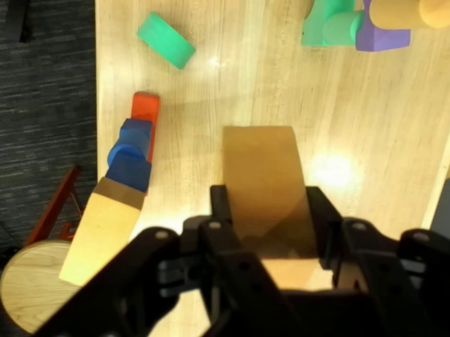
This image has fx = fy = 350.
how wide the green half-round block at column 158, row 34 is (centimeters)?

About 3.7 cm

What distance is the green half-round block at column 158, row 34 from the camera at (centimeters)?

About 46.2 cm

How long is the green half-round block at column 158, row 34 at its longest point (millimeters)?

About 77 mm

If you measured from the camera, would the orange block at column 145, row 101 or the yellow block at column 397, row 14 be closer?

The yellow block

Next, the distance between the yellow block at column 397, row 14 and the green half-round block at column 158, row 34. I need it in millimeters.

About 282 mm

